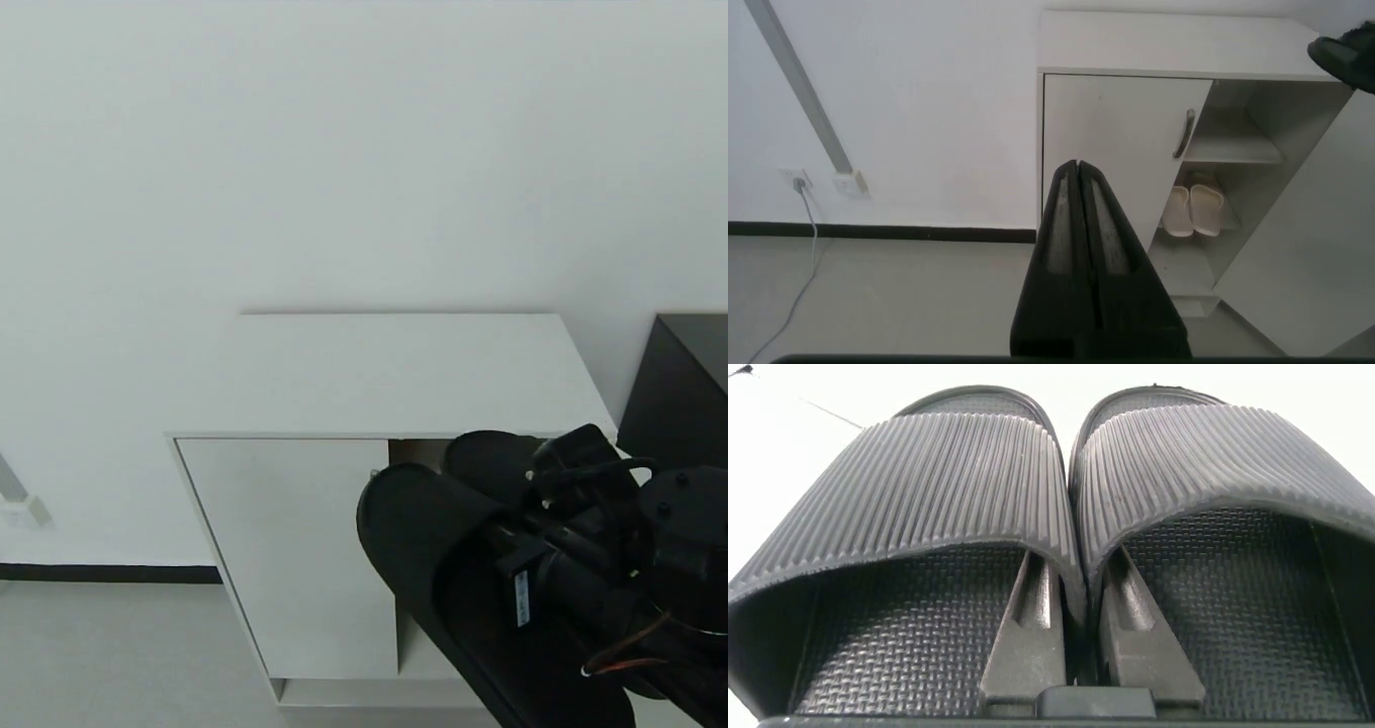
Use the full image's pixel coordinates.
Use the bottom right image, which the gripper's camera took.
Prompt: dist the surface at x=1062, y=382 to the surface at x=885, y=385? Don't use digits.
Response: Twenty centimetres

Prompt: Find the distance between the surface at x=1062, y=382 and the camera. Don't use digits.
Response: Thirty-five centimetres

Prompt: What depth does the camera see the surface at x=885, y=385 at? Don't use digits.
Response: Thirty-seven centimetres

